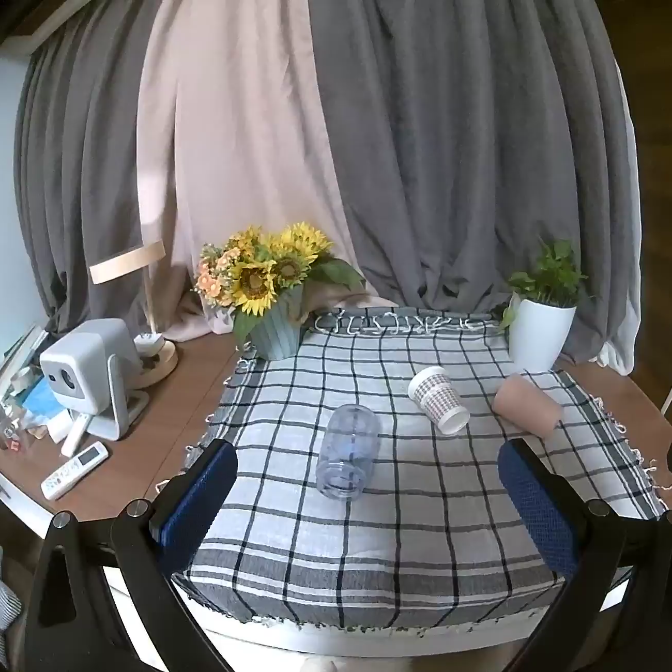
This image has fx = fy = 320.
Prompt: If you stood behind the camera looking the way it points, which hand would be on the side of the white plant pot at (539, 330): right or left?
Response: Right

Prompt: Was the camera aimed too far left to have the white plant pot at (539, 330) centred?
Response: Yes

